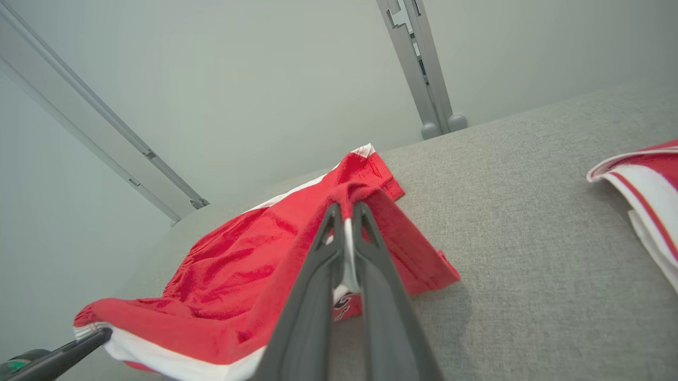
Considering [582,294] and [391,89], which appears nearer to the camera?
[582,294]

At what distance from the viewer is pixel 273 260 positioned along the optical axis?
285 millimetres

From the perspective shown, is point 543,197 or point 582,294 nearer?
point 582,294

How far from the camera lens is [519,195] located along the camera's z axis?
0.684ft

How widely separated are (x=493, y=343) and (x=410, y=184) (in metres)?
0.170

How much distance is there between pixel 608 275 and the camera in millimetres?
140

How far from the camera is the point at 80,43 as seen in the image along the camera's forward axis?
708 mm

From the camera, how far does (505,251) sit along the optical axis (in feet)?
0.590

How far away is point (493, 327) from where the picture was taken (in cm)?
15.1

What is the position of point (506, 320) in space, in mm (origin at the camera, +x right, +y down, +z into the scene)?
(100, 77, 150)

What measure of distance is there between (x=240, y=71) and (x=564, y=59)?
0.697 m

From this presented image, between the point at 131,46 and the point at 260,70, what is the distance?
1.243ft

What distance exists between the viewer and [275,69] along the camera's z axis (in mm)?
631

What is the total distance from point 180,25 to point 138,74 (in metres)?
0.242

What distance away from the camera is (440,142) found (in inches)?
13.22

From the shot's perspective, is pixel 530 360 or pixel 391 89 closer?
pixel 530 360

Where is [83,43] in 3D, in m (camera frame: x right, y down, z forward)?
(-0.725, -0.422, 0.706)

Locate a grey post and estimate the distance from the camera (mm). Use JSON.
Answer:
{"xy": [424, 79], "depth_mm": 563}
